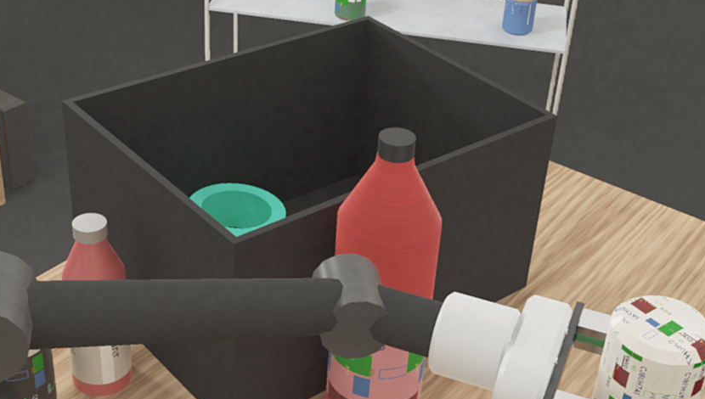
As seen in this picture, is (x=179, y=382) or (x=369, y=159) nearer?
(x=179, y=382)

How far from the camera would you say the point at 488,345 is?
753 mm

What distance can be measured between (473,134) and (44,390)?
53.2cm

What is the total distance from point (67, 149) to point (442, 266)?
1.312ft

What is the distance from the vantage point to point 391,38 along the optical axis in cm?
127.4

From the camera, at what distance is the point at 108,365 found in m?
1.03

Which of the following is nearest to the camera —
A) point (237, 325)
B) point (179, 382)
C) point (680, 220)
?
point (237, 325)

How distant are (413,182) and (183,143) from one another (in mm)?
397

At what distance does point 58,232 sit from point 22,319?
1763mm

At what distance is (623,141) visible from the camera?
281.4cm

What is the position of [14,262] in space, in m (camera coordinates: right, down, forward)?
(-0.201, 0.037, 0.646)

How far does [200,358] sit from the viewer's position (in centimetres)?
101.5

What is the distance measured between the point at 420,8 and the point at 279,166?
1420 mm

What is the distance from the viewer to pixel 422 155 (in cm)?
129.6

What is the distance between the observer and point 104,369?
1.03 meters

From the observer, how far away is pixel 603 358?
2.420 feet

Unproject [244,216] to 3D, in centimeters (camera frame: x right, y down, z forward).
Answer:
(-12.1, 1.9, 122.0)

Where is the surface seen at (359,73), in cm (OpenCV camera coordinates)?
(0.9, -15.4, 133.0)

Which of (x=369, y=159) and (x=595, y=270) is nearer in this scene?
(x=595, y=270)

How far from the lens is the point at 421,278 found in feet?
2.98

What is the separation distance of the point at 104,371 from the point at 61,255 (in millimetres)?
1279

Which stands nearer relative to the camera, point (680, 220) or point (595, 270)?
point (595, 270)

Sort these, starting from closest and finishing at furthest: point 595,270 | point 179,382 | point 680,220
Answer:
point 179,382 → point 595,270 → point 680,220
